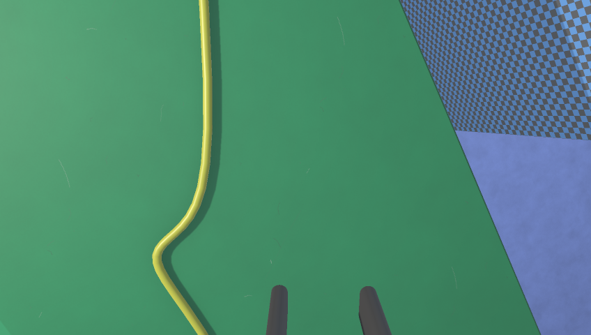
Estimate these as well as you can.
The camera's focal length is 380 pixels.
> How far back from the lens is the surface at (51,230)? Tell me briefly.
It's about 243 millimetres away.
> Can you tell how far the surface at (149,91) is from the camera? Tell me briefly.
About 240 millimetres.
> Give the depth of the surface at (376,258) relative to the camera. Tell me briefly.
It's 278 millimetres away.
> What's the depth to the surface at (60,19)? Tell me briefly.
228 millimetres or so.
> Between the surface at (135,258) and the surface at (60,19), what's the distance? Tell me briefly.
It's about 154 millimetres.
> Given 400 millimetres, is the surface at (135,258) nearer the camera than that?
Yes
> What depth does the camera see the surface at (146,21) at? Tell me briefly.
235 millimetres.
> Find the distance between the surface at (57,276) and the camera. Tell me briefly.
The surface at (57,276) sits about 247 millimetres away.
